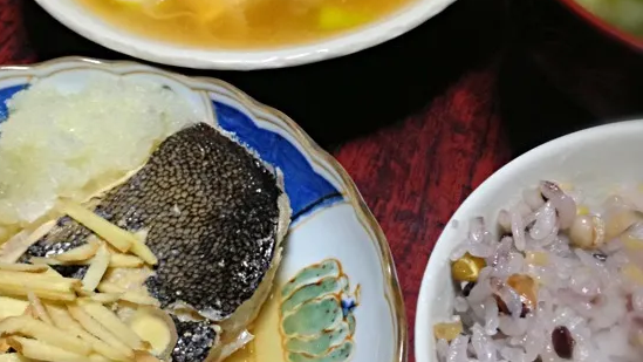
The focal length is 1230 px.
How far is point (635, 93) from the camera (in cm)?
30.1
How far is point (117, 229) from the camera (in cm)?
32.0
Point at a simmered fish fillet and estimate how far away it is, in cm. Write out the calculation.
Location: (196, 222)
Endpoints: (60, 219), (287, 226)
Size in pixels = √((287 − 60)² + (226 − 219)²) = 227 px
Physical size ≈ 6.0 cm
Depth = focal length × physical size / size in pixels = 1230 × 6.0 / 227 = 32.5 cm
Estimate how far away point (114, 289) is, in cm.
31.2
